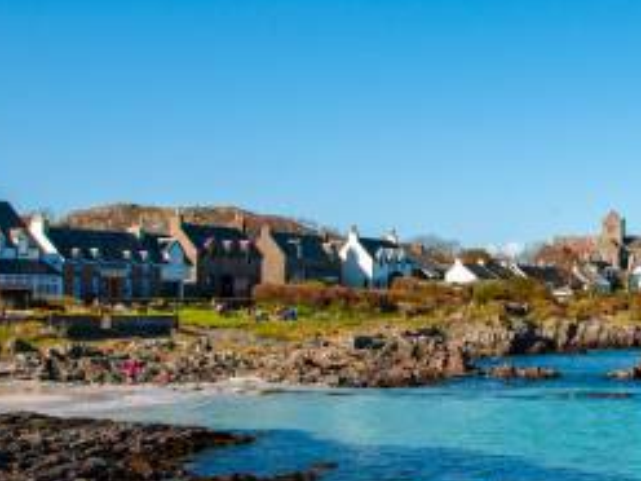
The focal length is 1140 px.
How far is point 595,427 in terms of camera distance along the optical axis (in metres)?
40.5

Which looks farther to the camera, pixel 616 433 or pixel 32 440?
pixel 616 433

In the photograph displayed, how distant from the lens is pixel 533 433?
39.1 meters

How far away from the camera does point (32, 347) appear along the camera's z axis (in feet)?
201

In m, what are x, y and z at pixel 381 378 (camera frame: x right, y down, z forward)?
(2.99, 6.75, 55.74)

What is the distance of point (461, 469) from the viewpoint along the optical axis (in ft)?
103

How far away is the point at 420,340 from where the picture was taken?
75259mm

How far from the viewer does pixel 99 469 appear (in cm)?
2875

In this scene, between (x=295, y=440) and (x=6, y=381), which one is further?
(x=6, y=381)

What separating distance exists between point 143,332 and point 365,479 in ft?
144

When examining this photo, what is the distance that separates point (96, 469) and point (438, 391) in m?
26.9

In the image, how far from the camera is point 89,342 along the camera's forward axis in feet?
216

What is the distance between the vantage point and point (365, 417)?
141 ft

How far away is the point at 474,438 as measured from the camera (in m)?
37.8

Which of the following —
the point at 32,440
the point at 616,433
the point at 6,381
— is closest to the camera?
the point at 32,440

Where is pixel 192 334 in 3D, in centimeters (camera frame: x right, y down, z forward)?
(-765, 582, 7213)

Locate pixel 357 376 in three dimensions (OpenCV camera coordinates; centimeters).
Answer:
(189, 668, 5640)

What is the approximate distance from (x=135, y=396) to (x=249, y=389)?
6118mm

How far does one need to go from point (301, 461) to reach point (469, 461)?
479 cm

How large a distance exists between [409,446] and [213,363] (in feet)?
79.4

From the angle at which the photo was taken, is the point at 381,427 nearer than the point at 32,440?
No

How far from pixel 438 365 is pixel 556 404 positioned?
1530 centimetres

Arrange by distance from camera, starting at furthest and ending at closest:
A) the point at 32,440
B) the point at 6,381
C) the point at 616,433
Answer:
the point at 6,381
the point at 616,433
the point at 32,440
